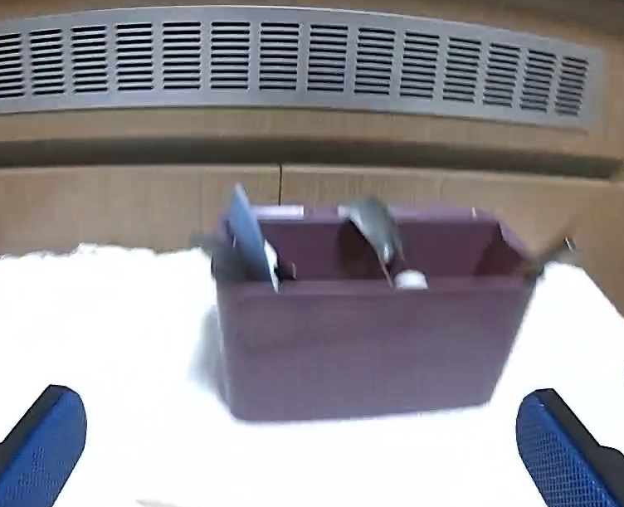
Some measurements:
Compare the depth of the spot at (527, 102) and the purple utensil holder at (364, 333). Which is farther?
The spot at (527, 102).
